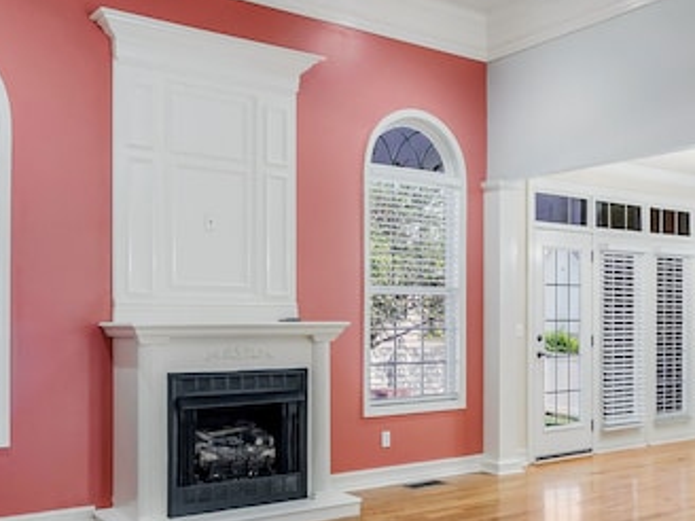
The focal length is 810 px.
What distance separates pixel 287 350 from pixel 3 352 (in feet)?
5.30

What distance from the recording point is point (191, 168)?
206 inches

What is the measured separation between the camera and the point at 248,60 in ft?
17.9

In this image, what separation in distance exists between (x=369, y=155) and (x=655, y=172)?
3768mm

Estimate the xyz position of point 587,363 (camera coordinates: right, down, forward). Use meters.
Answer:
(2.29, 0.98, 7.59)

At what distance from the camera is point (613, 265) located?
26.0ft

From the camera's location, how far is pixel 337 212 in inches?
233

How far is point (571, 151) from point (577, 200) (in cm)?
179

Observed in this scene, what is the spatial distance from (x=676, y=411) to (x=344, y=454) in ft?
14.2

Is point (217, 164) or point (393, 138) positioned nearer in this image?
point (217, 164)

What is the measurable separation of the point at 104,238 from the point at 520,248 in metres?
3.45

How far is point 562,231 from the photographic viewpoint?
7461 mm

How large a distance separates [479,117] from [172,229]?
2881 millimetres

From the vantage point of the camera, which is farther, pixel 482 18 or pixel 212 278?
pixel 482 18

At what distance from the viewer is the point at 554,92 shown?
20.2 feet

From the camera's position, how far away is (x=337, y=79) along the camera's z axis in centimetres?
599

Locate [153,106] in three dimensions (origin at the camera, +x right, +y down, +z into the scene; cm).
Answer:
(-118, -93, 513)

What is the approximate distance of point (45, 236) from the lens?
4.78m

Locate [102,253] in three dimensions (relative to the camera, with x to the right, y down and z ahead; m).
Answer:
(-1.45, -0.04, 4.94)

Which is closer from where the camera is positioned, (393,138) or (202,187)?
(202,187)

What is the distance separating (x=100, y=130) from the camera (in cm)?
498
